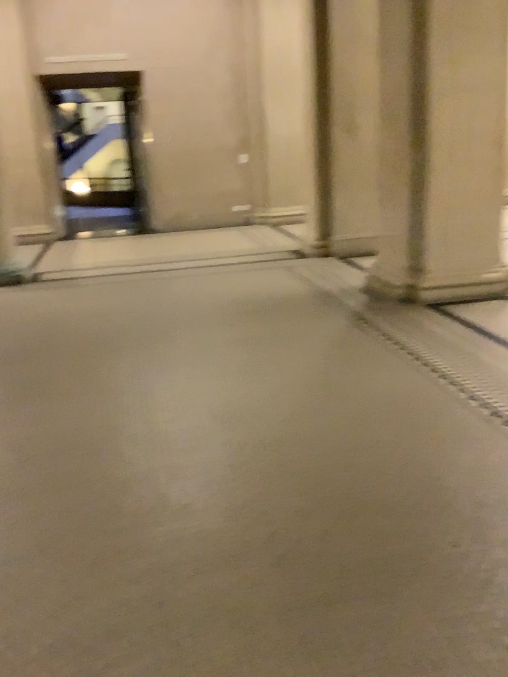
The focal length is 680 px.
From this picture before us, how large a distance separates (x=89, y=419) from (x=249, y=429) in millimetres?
939

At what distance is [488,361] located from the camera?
176 inches

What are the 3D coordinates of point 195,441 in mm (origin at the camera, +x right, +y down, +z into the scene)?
(-309, 540, 3566)

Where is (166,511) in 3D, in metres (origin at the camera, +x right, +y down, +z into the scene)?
(-0.37, 0.73, 2.89)

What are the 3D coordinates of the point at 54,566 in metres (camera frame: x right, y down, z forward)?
(-0.74, 0.85, 2.54)

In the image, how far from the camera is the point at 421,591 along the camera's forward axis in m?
2.32

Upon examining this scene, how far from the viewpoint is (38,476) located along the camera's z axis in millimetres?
3238

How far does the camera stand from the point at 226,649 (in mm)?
2106

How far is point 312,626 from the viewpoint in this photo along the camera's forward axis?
7.14ft

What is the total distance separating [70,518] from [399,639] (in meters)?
1.44

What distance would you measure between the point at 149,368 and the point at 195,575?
7.87ft

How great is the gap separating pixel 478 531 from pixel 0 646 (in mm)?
1751

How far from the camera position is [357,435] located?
139 inches

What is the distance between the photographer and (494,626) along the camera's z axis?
2154 millimetres

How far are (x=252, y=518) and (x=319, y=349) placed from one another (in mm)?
2267

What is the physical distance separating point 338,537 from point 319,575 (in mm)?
251

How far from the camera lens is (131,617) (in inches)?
88.9

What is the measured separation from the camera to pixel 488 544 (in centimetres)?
257
